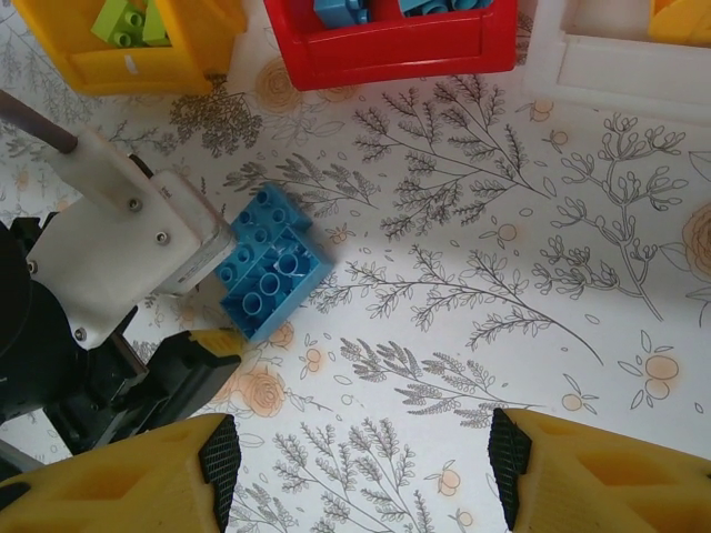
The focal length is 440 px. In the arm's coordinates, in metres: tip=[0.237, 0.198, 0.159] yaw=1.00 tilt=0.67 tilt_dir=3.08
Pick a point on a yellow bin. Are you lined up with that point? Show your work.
Yellow bin: at (121, 72)
Going straight down, the gripper lands at: (460, 366)
Gap right in the image ≈ -0.205 m
Gap up in the image ≈ 0.189 m
Image right, in the arm's axes = (cos(yaw), sin(yaw)) = (cos(1.00), sin(1.00)) = (0.540, 0.841)
Image up, in the arm's axes = (-sin(yaw), cos(yaw)) = (-0.841, 0.540)
Move = gap right × image right + gap up × image up = -0.205 × (0.540, 0.841) + 0.189 × (-0.841, 0.540) = (-0.270, -0.070) m
New position = tip + move = (0.237, 0.198) + (-0.270, -0.070) = (-0.033, 0.128) m
Distance to move = √((-0.270)² + (-0.070)²) = 0.279 m
Lined up (within 0.02 m)? 0.279 ≥ 0.02, so no
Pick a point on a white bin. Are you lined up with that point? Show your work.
White bin: at (634, 72)
Going straight down, the gripper lands at: (460, 366)
Gap right in the image ≈ 0.083 m
Gap up in the image ≈ 0.125 m
Image right, in the arm's axes = (cos(yaw), sin(yaw)) = (cos(1.00), sin(1.00)) = (0.540, 0.841)
Image up, in the arm's axes = (-sin(yaw), cos(yaw)) = (-0.841, 0.540)
Move = gap right × image right + gap up × image up = 0.083 × (0.540, 0.841) + 0.125 × (-0.841, 0.540) = (-0.060, 0.137) m
New position = tip + move = (0.237, 0.198) + (-0.060, 0.137) = (0.177, 0.335) m
Distance to move = √((-0.060)² + 0.137²) = 0.150 m
Lined up (within 0.02 m)? 0.150 ≥ 0.02, so no
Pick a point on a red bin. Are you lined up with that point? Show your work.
Red bin: at (388, 50)
Going straight down, the gripper lands at: (460, 366)
Gap right in the image ≈ -0.023 m
Gap up in the image ≈ 0.159 m
Image right, in the arm's axes = (cos(yaw), sin(yaw)) = (cos(1.00), sin(1.00)) = (0.540, 0.841)
Image up, in the arm's axes = (-sin(yaw), cos(yaw)) = (-0.841, 0.540)
Move = gap right × image right + gap up × image up = -0.023 × (0.540, 0.841) + 0.159 × (-0.841, 0.540) = (-0.146, 0.067) m
New position = tip + move = (0.237, 0.198) + (-0.146, 0.067) = (0.091, 0.265) m
Distance to move = √((-0.146)² + 0.067²) = 0.161 m
Lined up (within 0.02 m)? 0.161 ≥ 0.02, so no
